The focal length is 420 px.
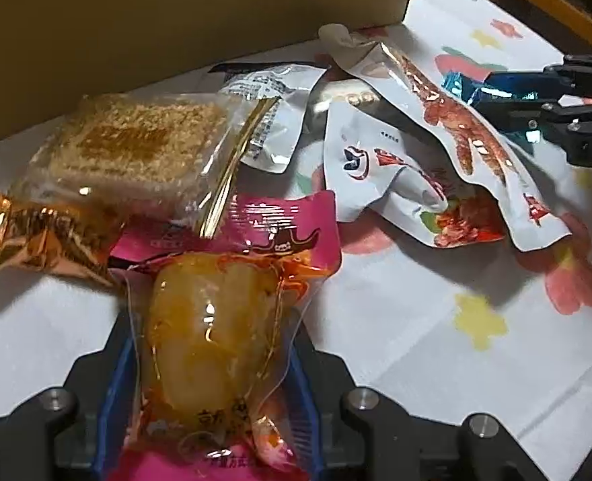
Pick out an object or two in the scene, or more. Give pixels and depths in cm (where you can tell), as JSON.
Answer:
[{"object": "gold foil packet", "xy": [41, 233], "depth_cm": 12.3}, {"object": "pink packet", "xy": [283, 226], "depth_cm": 13.1}, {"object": "orange snack packet", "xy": [209, 327], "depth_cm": 9.5}, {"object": "clear sesame bar packet", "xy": [135, 145]}]

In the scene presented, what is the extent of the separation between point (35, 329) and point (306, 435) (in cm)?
10.2

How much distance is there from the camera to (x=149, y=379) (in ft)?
0.31

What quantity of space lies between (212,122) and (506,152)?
0.468ft

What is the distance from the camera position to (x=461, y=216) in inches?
6.51

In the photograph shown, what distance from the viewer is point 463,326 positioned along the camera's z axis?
0.15 meters

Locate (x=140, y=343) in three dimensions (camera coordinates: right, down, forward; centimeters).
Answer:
(-3.9, 2.7, 9.8)

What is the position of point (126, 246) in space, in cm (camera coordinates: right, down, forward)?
(-5.1, 0.2, 11.8)

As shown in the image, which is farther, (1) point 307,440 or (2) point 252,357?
(2) point 252,357

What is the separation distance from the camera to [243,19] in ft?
0.66

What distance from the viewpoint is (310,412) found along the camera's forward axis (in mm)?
79

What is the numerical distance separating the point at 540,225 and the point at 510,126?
2.75 inches

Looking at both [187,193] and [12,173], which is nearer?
[187,193]

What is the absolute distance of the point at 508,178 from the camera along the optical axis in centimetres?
17.2

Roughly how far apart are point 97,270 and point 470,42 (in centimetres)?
31.7

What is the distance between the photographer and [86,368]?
81 millimetres

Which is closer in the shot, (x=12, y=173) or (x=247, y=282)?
(x=247, y=282)

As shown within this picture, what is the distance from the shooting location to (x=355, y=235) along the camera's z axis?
0.16 metres
